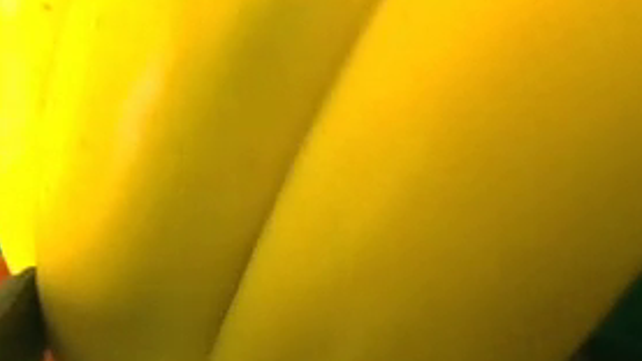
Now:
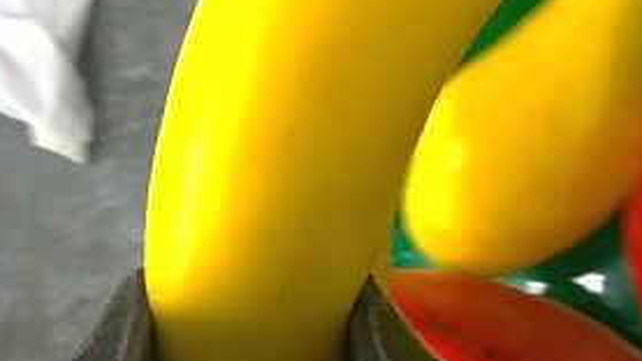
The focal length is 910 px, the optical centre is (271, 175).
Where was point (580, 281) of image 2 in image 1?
hidden
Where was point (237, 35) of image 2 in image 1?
moved
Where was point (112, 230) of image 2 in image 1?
out of view
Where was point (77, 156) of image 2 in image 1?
out of view
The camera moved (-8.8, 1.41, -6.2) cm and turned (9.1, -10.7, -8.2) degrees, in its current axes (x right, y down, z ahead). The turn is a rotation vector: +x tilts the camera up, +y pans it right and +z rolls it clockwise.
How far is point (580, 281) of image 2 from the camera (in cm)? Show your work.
Match in image 1: hidden, so can't triangulate
Depth ≈ 30.0 cm
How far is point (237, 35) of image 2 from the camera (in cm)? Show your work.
Match in image 1: it moved, so can't triangulate
Depth ≈ 10.7 cm
